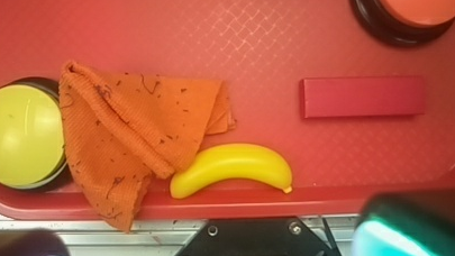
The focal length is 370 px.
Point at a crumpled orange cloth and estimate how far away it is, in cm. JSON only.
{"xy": [137, 127], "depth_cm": 24.2}
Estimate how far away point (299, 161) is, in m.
0.28
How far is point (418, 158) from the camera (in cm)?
28.7
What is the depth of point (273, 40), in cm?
28.8
